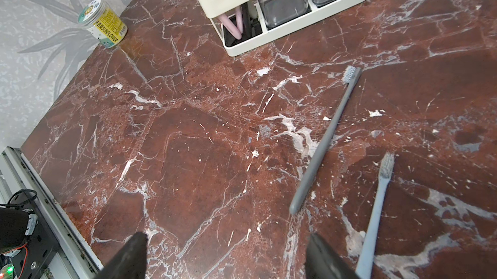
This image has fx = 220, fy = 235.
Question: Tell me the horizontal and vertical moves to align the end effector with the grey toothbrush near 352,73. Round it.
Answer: 16 cm to the right; 1 cm up.

